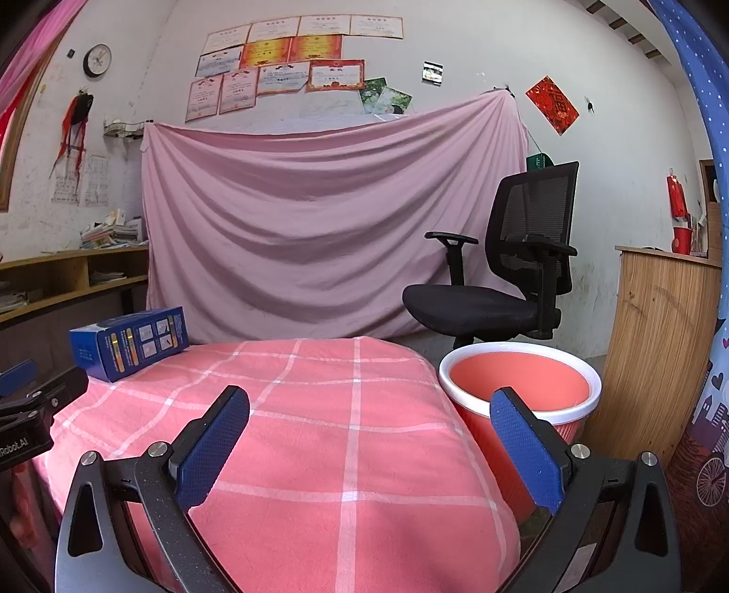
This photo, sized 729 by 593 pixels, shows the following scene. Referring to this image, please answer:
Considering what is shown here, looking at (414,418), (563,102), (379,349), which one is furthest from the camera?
(563,102)

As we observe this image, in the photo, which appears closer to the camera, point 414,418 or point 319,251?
point 414,418

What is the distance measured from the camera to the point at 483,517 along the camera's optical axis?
0.137 m

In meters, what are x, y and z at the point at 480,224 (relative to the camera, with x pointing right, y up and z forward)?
(0.522, 0.326, 1.205)

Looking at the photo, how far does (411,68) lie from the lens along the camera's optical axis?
1130mm

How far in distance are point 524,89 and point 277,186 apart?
1491 mm

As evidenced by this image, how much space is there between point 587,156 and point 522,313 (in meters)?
1.461

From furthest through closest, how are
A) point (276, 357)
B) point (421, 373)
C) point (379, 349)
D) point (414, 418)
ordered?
point (379, 349)
point (276, 357)
point (421, 373)
point (414, 418)

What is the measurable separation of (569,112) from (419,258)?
1.458m

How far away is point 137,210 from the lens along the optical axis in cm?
112.1

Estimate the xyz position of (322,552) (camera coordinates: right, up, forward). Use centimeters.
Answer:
(-2.3, -13.8, 10.9)

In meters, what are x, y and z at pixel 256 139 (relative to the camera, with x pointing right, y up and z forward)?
(-0.486, 0.708, 1.096)

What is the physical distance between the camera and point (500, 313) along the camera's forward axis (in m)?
0.682

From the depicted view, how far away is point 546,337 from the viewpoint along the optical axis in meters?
0.664

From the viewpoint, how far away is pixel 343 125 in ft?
3.799

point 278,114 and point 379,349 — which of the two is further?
point 278,114

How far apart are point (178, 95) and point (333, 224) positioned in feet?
4.055

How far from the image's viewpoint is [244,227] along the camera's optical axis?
1.144 meters

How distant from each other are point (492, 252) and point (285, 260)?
2.857ft

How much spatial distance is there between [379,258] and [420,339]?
0.439 m

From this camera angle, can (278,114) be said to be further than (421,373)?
Yes

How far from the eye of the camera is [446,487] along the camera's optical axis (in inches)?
6.63

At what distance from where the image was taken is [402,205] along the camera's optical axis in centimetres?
119.1
